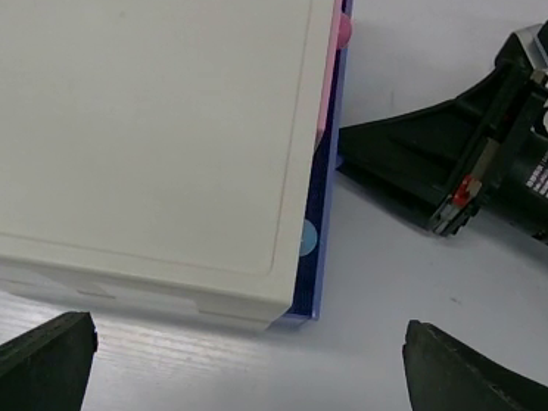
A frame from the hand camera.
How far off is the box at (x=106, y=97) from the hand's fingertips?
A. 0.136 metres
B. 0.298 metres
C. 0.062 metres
A
